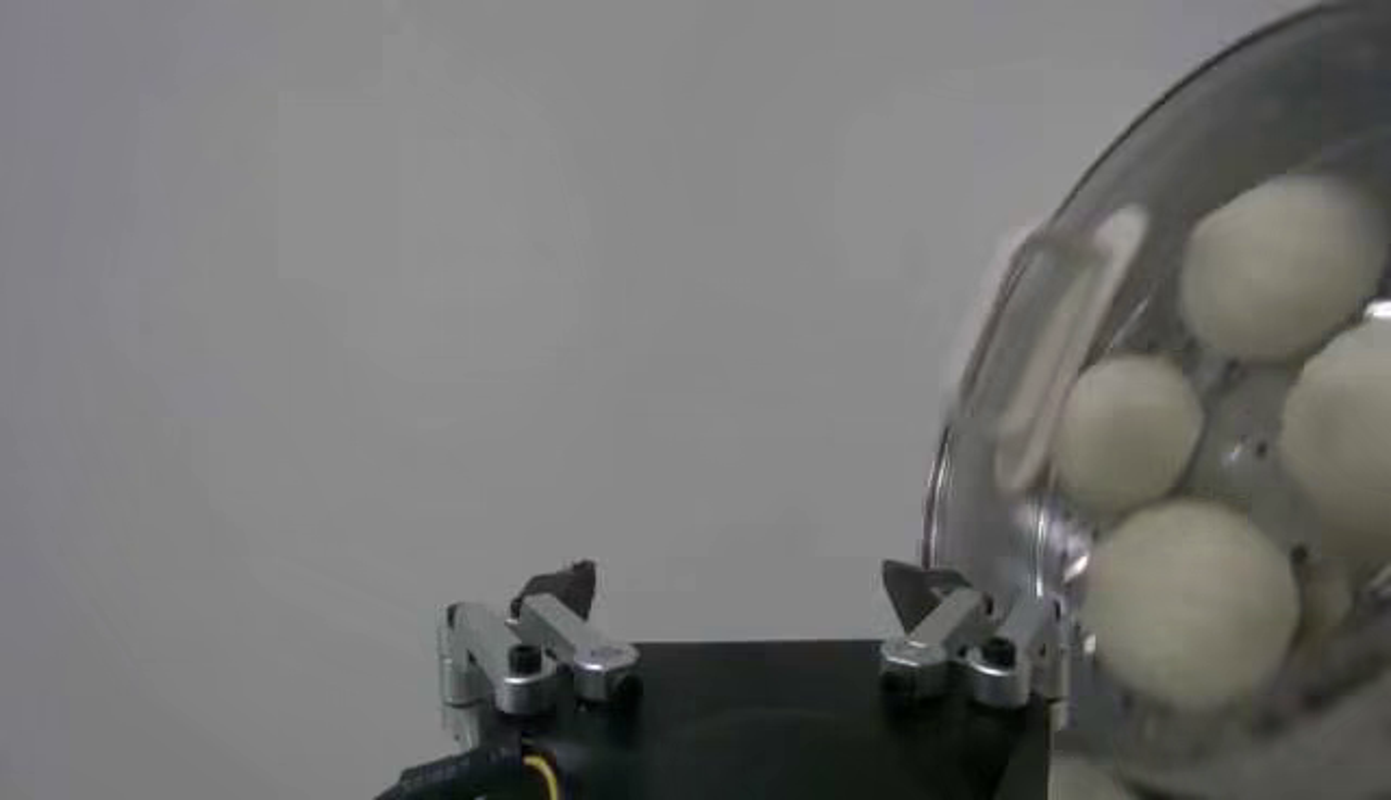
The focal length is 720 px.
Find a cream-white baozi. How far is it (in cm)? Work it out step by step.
Position in the image: (1189, 609)
Endpoints: (1116, 679), (1262, 533)
Span in pixels = √((1262 − 1116)² + (679 − 533)²) = 206 px
True span ≈ 7.6 cm
Depth = focal length × true span / span in pixels = 720 × 7.6 / 206 = 26.6 cm
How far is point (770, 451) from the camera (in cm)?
59.7
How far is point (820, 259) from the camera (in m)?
0.584
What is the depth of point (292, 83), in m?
0.579
